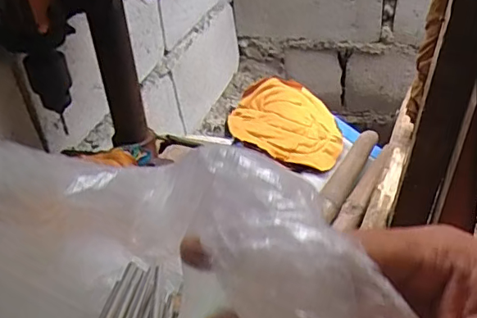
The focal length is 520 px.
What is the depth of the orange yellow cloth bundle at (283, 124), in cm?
78.1
